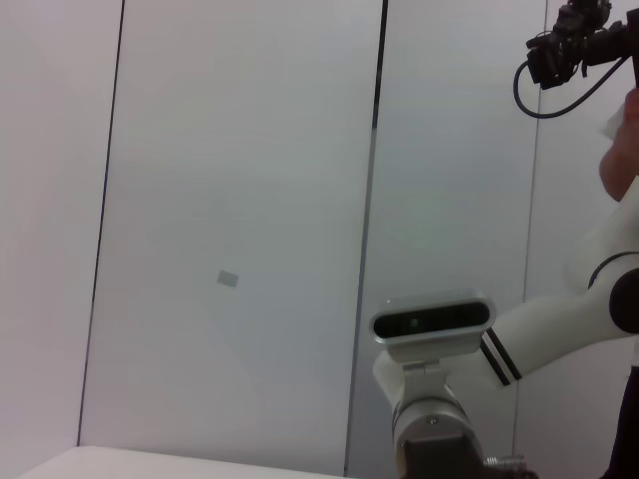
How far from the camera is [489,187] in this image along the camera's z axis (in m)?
0.931

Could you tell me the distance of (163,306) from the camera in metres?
0.885

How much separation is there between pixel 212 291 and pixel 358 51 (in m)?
0.410

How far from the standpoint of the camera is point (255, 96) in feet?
2.899

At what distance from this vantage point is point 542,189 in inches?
36.91

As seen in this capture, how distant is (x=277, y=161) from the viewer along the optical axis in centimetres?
88.8

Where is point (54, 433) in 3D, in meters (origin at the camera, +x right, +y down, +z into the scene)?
(-0.344, 0.255, 0.818)

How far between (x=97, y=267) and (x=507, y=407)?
63.8 centimetres

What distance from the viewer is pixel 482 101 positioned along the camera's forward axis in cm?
93.4

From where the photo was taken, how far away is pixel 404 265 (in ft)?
3.007

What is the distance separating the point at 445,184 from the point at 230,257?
0.346 m

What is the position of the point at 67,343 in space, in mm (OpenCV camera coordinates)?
(-331, 138, 829)

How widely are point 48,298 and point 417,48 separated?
0.637 m

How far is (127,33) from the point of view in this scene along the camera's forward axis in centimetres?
87.3

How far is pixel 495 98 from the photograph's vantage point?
936 mm

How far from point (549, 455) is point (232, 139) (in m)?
0.668

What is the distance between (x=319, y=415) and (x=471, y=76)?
56.1 cm

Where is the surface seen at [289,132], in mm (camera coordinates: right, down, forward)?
(-35, -161, 887)
